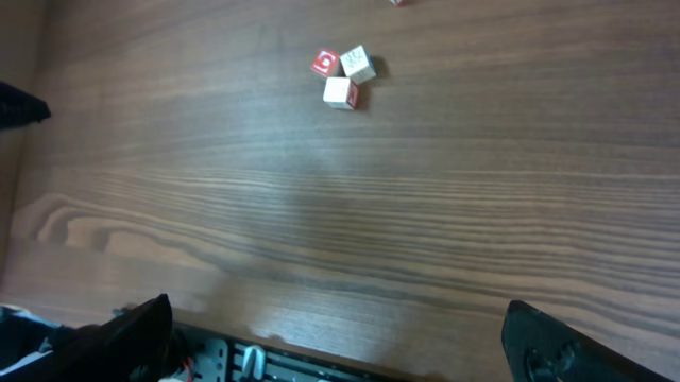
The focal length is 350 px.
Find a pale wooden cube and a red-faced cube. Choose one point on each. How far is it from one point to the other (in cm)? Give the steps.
Pale wooden cube: pixel (357, 64), depth ≈ 40.6 cm
Red-faced cube: pixel (326, 67), depth ≈ 42.3 cm
Gap across the image ≈ 3.7 cm
Depth gap = 42.3 - 40.6 = 1.7 cm
Total distance = sqrt(gap across the image^2 + depth gap^2) = sqrt(3.7^2 + 1.7^2) = 4.1 cm
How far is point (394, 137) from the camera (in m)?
0.409
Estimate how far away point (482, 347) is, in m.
0.345
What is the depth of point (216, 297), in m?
0.489
